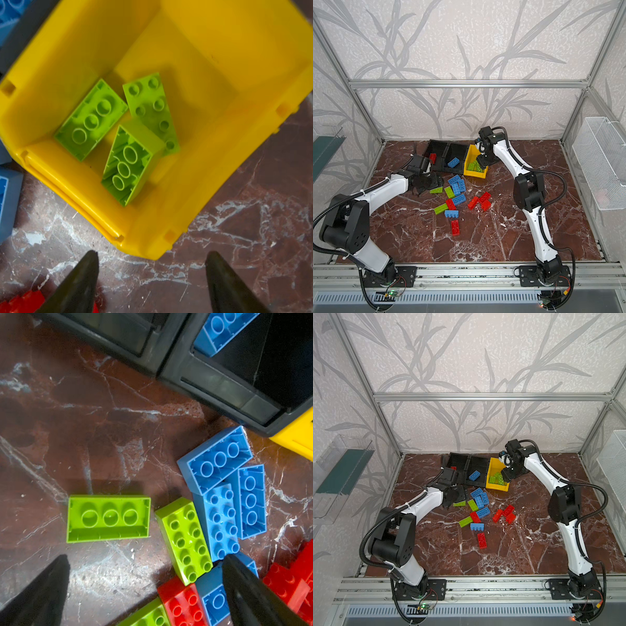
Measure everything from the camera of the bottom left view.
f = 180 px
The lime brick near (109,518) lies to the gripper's left.
